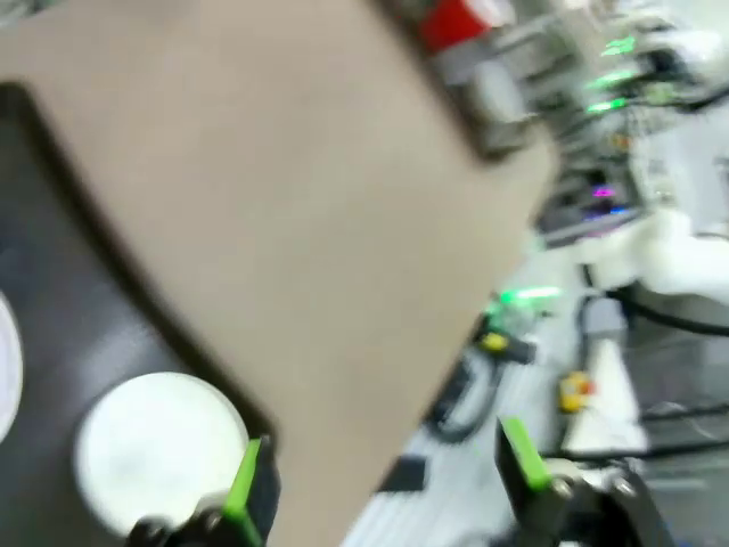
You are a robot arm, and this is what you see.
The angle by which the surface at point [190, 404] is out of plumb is 80°.
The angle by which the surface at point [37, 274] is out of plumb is 89°.
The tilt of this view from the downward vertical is 41°.
